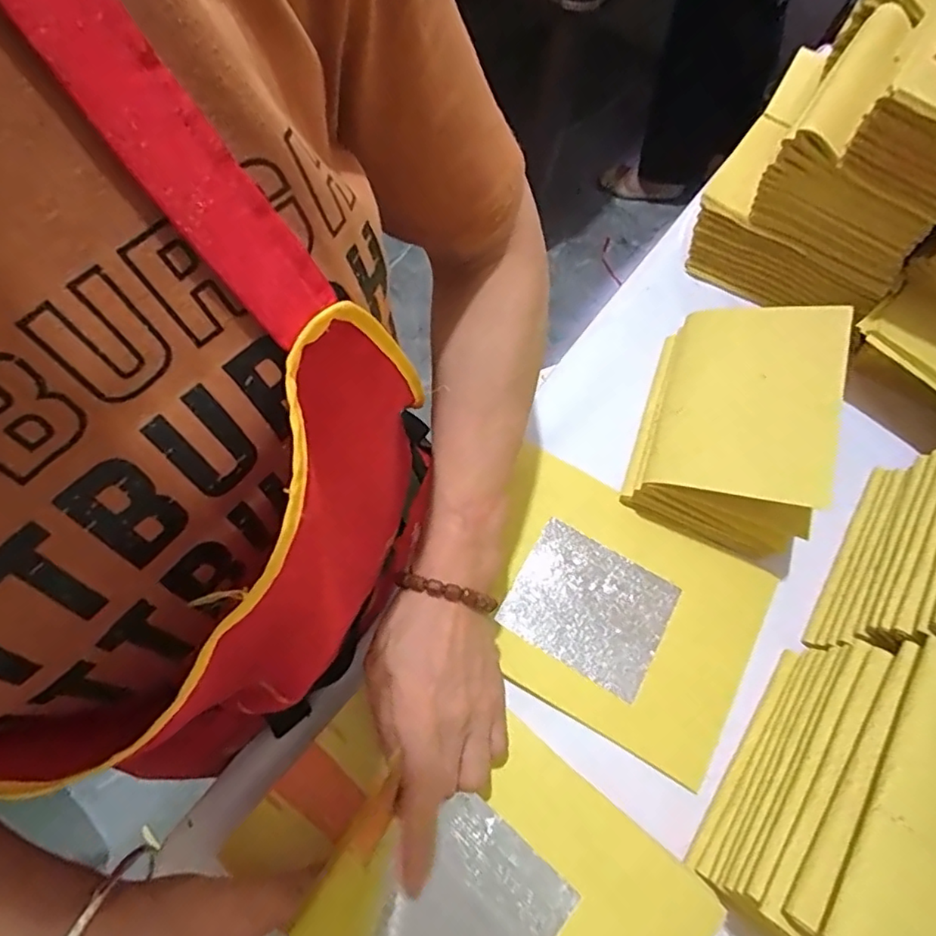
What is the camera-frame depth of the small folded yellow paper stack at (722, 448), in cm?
43.5
